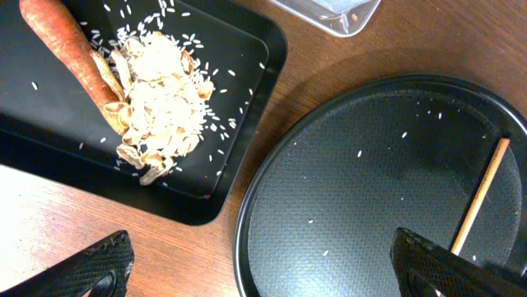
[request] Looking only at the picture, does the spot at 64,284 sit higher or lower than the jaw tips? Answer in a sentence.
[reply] In the picture, the spot at 64,284 appears lower than the jaw tips.
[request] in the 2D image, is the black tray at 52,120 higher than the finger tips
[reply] Yes.
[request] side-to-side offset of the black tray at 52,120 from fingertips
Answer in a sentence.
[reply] It comes to 19.3 cm left.
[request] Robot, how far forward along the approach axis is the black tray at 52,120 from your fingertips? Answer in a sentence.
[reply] It's 15.7 cm.
